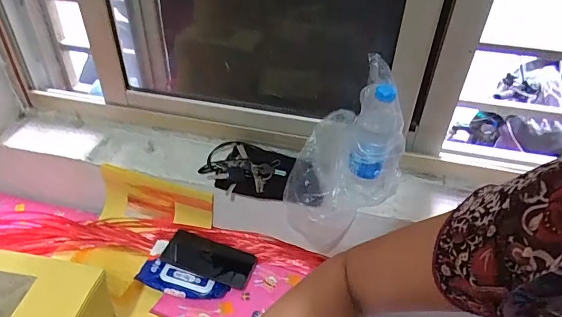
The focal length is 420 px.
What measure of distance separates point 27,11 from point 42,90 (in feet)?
0.544

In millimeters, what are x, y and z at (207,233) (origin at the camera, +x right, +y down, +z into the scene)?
(-144, 147, 822)

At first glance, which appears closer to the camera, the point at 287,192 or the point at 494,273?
the point at 494,273

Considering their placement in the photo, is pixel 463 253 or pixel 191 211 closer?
pixel 463 253

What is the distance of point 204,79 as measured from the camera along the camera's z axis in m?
1.290

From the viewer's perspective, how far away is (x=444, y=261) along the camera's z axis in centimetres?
29.1

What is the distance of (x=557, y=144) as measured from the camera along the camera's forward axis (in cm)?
147.4

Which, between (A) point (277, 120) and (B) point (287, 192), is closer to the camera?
(B) point (287, 192)

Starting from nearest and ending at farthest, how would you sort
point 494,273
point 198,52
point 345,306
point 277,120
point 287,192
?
point 494,273, point 345,306, point 287,192, point 277,120, point 198,52

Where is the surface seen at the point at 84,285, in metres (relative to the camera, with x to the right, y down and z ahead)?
(-0.274, 0.175, 0.578)

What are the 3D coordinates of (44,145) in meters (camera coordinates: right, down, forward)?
(-0.484, -0.026, 0.849)

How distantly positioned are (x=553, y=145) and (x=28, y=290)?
63.60 inches

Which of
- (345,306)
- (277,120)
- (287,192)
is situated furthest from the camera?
(277,120)

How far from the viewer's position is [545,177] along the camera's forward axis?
0.238 m

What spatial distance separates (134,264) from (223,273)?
22.1cm

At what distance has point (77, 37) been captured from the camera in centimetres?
100.0

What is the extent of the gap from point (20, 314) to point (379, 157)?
54.4cm

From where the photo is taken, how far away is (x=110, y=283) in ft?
2.513

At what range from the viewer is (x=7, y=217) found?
858 millimetres

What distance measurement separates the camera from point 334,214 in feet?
2.249

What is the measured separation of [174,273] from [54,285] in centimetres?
22.3

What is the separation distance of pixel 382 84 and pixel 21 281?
1.858 feet

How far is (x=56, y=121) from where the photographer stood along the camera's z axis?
92.5cm
